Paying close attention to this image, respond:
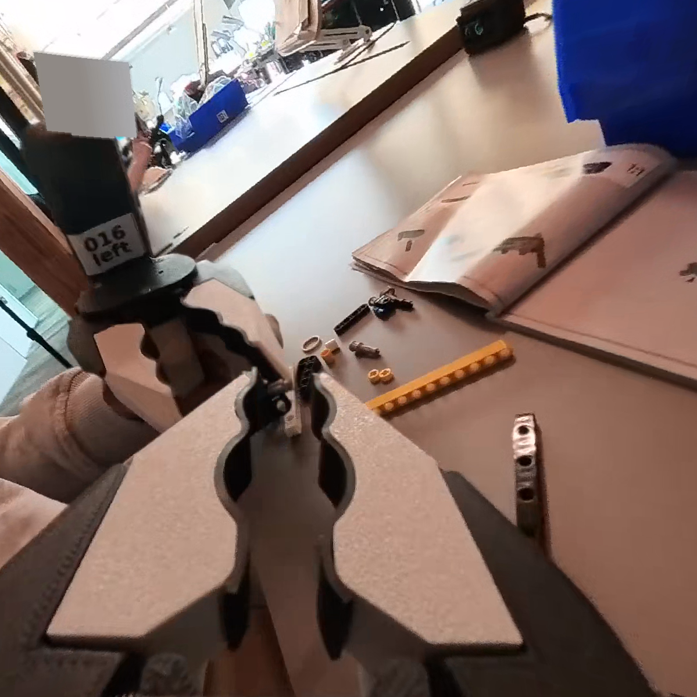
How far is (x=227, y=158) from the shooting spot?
3.889 feet

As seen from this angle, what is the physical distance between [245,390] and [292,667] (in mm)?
132

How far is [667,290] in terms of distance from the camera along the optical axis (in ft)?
0.777

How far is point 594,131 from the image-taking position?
1.297 ft

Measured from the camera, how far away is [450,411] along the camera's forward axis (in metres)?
0.244

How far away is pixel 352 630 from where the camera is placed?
6.7cm

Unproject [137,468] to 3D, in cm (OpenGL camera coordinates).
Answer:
(-4.3, -2.4, -8.6)

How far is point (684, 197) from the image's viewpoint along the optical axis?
0.281 meters

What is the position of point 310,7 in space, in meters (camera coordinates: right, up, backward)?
(-0.100, 0.709, -1.124)

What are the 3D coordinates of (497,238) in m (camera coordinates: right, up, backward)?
(0.085, 0.061, -0.311)

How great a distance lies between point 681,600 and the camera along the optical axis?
0.467 ft

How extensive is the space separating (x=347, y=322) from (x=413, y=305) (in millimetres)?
49

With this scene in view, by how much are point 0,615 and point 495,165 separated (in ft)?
1.494

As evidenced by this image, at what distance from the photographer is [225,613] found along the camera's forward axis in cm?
6.4

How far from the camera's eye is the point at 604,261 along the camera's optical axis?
27.2 cm
